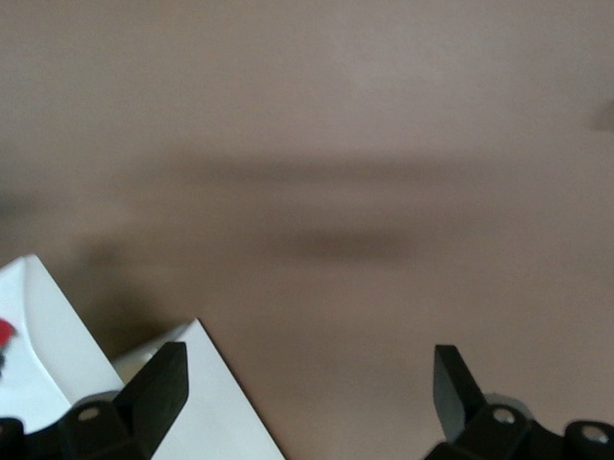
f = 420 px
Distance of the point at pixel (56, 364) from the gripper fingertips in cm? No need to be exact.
Something like 35 centimetres.
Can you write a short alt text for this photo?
Two black gripper fingers reach over a blurry brownish surface, with a white angular object at the lower left.
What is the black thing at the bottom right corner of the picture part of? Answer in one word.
Gripper
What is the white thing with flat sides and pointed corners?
Possibly an open white box
